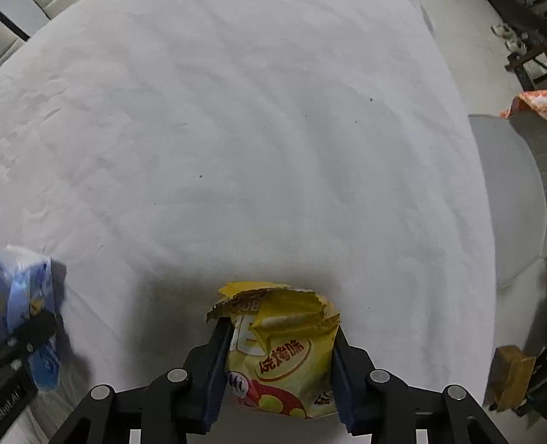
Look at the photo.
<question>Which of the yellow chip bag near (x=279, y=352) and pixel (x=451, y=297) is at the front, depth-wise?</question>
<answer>The yellow chip bag near (x=279, y=352) is in front.</answer>
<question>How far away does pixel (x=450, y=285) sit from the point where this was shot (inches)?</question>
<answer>Pixel (x=450, y=285) sits about 4.8 inches away.</answer>
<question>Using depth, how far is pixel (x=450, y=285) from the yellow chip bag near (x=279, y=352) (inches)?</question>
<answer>Around 4.2 inches, point to point.</answer>
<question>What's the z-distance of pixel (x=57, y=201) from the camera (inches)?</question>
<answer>Somewhere near 5.0 inches.</answer>
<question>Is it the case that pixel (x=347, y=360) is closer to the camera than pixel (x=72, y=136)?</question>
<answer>yes</answer>
